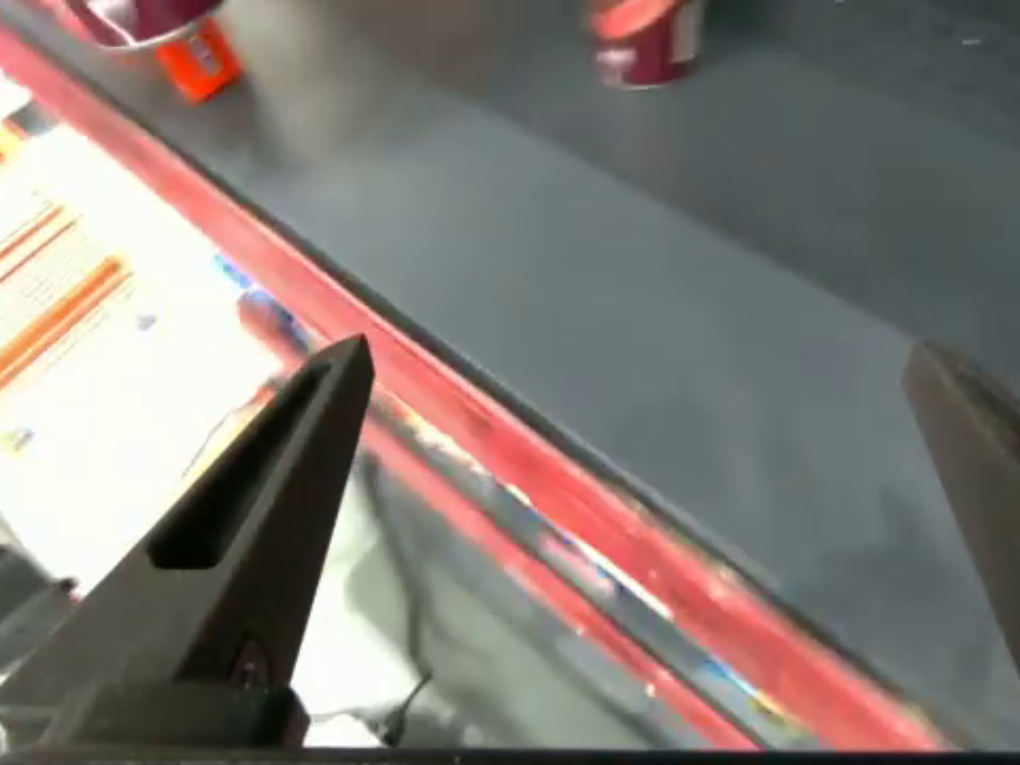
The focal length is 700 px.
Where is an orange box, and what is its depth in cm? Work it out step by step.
Position in the image: (198, 60)
Edge pixels: (171, 80), (226, 44)
Size in pixels = √((226 - 171)² + (80 - 44)²) = 66 px
True size ≈ 4.1 cm
Depth = focal length × true size / size in pixels = 700 × 4.1 / 66 = 43.5 cm
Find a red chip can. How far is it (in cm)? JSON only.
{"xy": [651, 49], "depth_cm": 40.2}
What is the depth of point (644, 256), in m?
0.361
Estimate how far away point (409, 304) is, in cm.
35.8
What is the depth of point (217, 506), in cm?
8.7
